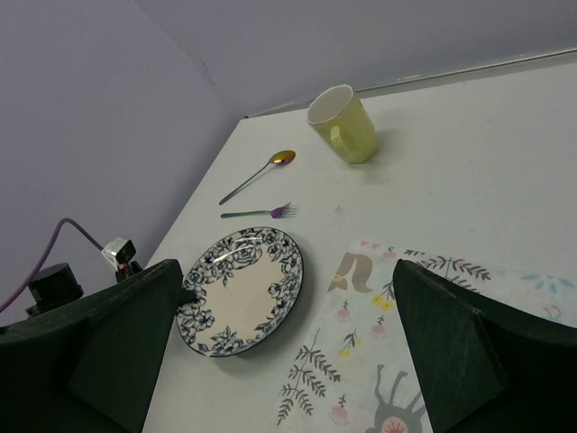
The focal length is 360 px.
Left or right: which way must the jaws travel to line up with the mug near 337,116?

Aligning the TCP with the mug near 337,116 requires a shift to the right.

What's the forward offset of the mug near 337,116 from the fingertips along the tool axis?

Depth-wise, along the approach, the mug near 337,116 lies in front of the fingers by 359 millimetres.

